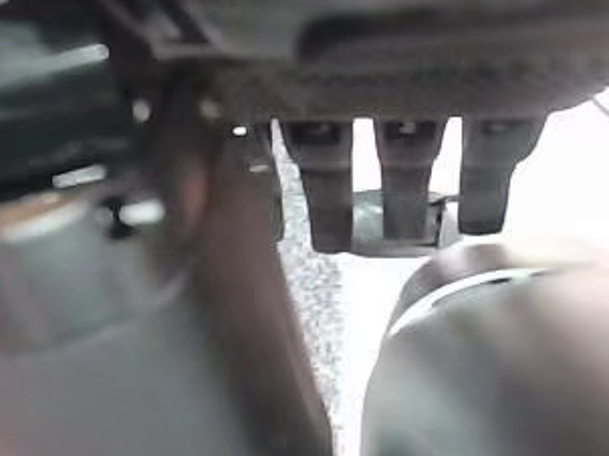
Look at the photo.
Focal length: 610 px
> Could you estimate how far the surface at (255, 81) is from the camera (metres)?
0.069 m.
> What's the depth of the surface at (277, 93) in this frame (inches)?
2.9 in.
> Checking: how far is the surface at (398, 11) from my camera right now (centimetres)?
5.2 cm.
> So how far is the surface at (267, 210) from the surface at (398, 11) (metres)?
0.030 m.
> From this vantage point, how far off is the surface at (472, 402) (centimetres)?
7.5 cm.
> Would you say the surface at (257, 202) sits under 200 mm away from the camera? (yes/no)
Yes.
